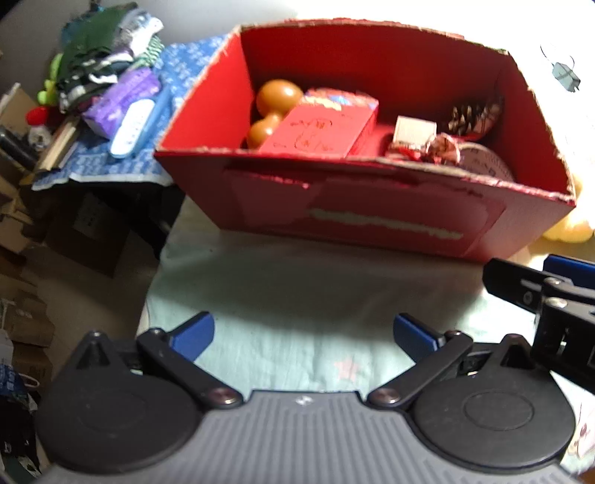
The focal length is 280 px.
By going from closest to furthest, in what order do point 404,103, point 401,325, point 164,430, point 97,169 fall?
1. point 164,430
2. point 401,325
3. point 404,103
4. point 97,169

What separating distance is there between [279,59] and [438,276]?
0.911 feet

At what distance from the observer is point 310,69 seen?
0.26m

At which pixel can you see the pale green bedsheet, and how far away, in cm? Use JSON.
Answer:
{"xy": [298, 283], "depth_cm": 24.2}

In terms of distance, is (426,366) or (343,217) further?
(343,217)

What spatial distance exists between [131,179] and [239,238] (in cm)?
23.9

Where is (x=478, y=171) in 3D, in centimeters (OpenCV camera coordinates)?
(17.0, -7.6, 22.7)

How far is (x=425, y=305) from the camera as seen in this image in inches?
8.68

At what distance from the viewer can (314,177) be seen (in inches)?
5.79

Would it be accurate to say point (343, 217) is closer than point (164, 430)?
No

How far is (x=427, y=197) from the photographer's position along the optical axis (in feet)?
0.48

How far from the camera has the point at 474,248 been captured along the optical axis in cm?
19.6

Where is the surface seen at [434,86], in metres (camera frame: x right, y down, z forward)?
(0.141, -0.178, 0.242)

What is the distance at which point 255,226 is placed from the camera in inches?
9.76

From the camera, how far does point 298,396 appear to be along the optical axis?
0.198ft

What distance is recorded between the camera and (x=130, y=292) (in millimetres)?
1102

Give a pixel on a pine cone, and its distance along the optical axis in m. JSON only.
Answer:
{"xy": [467, 115], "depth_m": 0.237}

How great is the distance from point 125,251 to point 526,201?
58.17 inches
